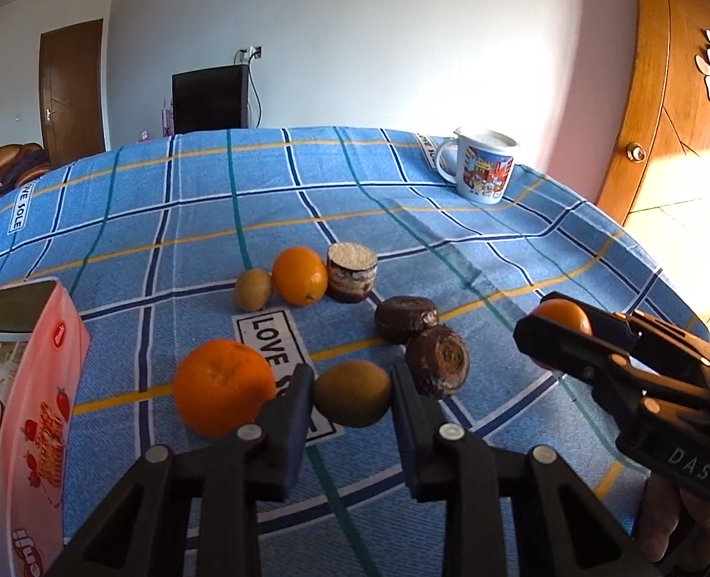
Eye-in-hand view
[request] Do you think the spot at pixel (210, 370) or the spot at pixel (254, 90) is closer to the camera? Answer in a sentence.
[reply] For the spot at pixel (210, 370) versus the spot at pixel (254, 90), closer to the camera is the spot at pixel (210, 370).
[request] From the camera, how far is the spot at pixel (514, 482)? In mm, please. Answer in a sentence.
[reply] In this image, the depth of the spot at pixel (514, 482) is roughly 61 mm.
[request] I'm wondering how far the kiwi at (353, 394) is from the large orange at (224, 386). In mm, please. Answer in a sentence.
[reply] The straight-line distance between the large orange at (224, 386) and the kiwi at (353, 394) is 53 mm.
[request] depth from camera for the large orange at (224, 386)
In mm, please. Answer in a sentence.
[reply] From the viewpoint of this photo, the large orange at (224, 386) is 113 mm away.
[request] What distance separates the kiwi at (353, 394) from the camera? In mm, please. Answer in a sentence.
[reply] The z-distance from the camera to the kiwi at (353, 394) is 103 mm.
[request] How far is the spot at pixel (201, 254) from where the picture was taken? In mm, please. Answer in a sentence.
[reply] The spot at pixel (201, 254) sits 233 mm from the camera.
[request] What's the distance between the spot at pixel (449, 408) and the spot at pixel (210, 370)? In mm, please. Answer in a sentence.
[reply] A straight line from the spot at pixel (449, 408) to the spot at pixel (210, 370) would be 119 mm long.
